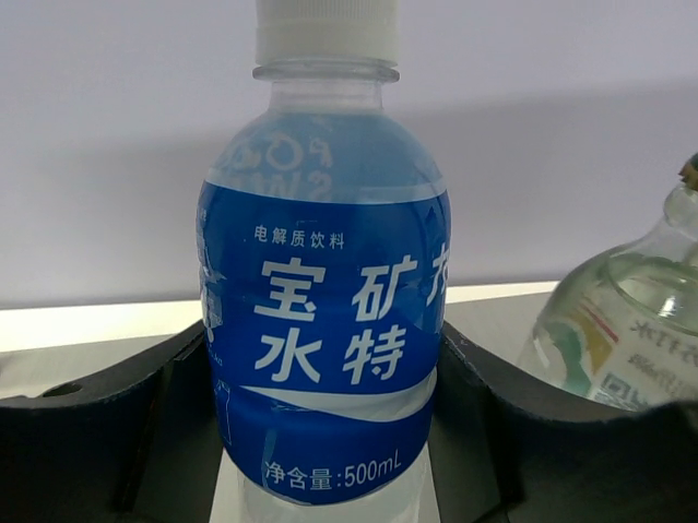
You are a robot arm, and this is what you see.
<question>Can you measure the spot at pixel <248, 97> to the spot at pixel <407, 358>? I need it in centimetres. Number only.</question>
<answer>24.9</answer>
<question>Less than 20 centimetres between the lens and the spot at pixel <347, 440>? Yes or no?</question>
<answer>Yes.</answer>
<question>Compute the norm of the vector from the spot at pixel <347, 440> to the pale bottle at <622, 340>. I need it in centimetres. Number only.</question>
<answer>8.8</answer>
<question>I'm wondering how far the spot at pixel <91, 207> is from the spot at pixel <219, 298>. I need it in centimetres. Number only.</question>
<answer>29.8</answer>
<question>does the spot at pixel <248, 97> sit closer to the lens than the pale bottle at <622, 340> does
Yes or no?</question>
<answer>No.</answer>
